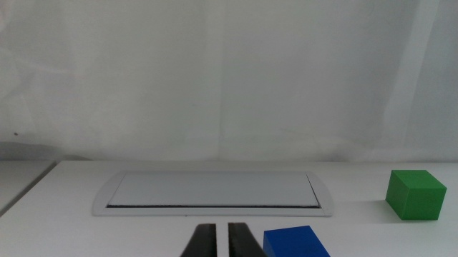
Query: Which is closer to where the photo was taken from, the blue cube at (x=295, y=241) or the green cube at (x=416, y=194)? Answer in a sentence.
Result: It's the blue cube.
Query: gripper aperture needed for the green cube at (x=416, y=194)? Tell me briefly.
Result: Around 2.9 inches, I'd say.
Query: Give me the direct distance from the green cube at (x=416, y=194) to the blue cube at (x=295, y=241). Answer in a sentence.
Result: I'd say 7.8 inches.
